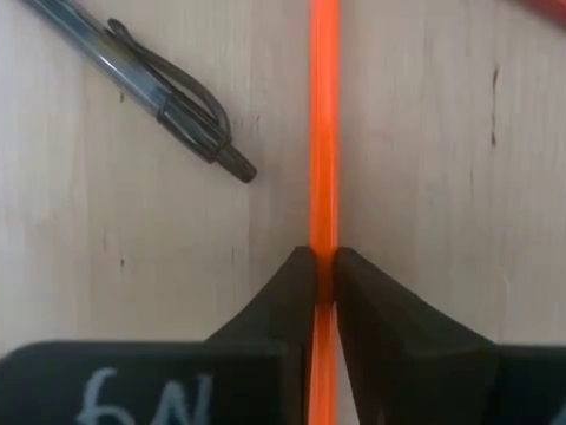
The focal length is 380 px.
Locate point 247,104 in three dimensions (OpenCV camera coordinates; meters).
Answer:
(-0.010, -0.029, 0.102)

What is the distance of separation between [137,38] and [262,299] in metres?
0.077

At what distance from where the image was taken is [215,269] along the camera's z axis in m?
0.108

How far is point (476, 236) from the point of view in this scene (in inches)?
4.06

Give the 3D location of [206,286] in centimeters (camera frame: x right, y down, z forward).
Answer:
(-2.1, 2.1, 10.8)

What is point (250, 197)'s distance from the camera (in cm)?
10.5

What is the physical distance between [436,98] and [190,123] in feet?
0.209

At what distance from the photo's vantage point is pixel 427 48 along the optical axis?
0.099 metres

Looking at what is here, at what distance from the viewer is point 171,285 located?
0.109 m

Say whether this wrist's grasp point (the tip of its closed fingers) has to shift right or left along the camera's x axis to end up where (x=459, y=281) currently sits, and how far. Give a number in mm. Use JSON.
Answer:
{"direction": "right", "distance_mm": 37}

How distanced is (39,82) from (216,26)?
51 millimetres

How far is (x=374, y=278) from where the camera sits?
0.285ft

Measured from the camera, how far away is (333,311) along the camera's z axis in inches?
4.05

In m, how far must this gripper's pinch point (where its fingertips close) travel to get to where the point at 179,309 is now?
0.042

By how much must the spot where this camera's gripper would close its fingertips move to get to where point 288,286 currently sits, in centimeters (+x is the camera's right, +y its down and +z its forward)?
(-1.0, -0.2, -2.7)

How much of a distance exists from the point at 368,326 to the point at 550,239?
6.3 cm

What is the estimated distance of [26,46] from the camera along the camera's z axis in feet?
0.341

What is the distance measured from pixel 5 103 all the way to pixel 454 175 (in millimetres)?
124

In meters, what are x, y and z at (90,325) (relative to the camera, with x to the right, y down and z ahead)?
(-0.056, 0.033, 0.112)

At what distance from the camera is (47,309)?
0.367ft
